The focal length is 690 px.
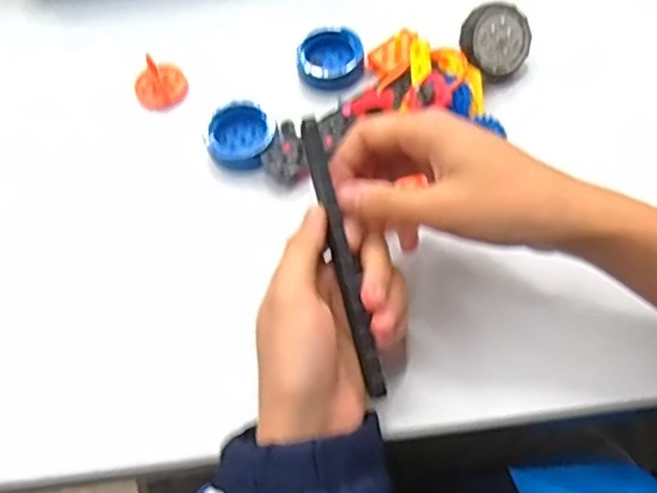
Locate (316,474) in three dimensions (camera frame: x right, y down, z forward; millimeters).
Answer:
(-5, 105, 320)

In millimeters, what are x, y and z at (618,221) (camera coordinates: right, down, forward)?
(138, -12, 320)

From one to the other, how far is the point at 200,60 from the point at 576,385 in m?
0.35

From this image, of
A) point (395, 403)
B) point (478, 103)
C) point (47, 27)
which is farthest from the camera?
point (47, 27)

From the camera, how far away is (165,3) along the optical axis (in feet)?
1.83

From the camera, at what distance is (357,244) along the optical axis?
35.8 centimetres

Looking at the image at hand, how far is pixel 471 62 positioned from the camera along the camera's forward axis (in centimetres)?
46.3

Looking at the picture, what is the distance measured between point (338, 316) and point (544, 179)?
0.13 metres

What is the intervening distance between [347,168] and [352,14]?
0.21 m

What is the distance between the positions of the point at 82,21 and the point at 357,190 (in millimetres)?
318

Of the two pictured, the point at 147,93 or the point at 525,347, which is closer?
the point at 525,347

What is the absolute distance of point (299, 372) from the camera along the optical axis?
321 millimetres

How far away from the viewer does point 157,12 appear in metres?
0.56

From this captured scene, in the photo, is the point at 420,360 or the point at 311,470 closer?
the point at 311,470

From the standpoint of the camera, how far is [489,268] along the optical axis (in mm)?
415

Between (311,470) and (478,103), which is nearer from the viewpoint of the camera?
(311,470)

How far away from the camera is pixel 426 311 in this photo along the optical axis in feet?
1.33

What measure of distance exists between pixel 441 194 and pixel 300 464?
144mm

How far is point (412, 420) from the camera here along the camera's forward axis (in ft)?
1.23

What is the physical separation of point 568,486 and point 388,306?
220mm

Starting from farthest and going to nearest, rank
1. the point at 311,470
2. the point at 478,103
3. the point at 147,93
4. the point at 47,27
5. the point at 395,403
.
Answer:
the point at 47,27
the point at 147,93
the point at 478,103
the point at 395,403
the point at 311,470

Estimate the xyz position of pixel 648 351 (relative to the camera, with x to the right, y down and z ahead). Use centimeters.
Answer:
(18.3, 6.0, 38.2)

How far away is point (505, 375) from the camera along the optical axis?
0.39m
